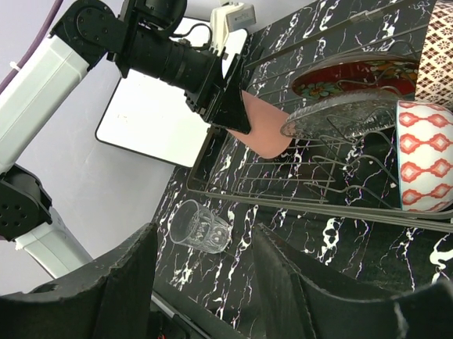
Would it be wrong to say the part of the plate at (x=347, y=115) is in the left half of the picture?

yes

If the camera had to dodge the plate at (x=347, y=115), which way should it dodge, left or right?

left

